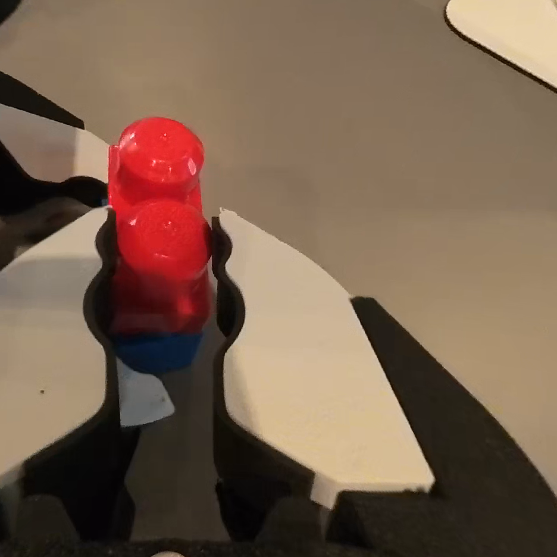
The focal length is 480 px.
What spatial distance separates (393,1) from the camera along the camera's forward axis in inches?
14.15

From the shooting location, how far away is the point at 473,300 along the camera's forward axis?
251 millimetres

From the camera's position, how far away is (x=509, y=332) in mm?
248

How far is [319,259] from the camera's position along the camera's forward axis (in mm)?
237

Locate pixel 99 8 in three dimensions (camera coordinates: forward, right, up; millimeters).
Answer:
(283, -117, 176)

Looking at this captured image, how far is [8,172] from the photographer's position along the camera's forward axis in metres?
0.141

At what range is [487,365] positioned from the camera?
236mm

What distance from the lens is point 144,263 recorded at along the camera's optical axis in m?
0.120

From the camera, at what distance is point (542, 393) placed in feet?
0.777

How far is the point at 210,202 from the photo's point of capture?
0.775 ft

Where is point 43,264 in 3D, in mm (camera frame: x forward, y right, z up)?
(93, -50, 3)
